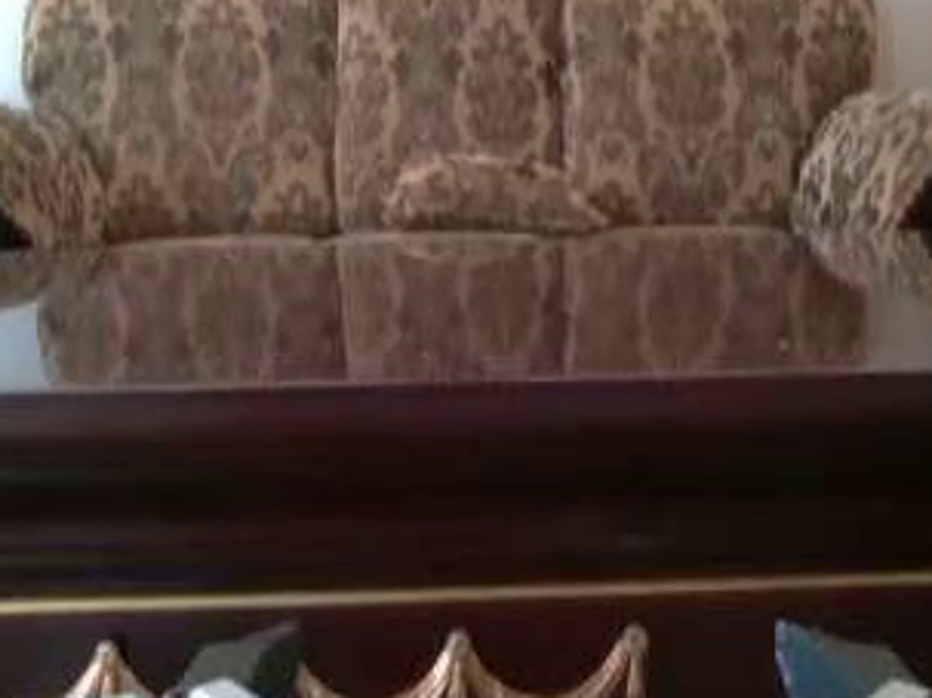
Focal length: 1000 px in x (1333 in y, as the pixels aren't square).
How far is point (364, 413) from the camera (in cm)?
60.8
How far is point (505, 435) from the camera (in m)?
0.611
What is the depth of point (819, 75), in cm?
237.8
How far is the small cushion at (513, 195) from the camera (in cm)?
196.8
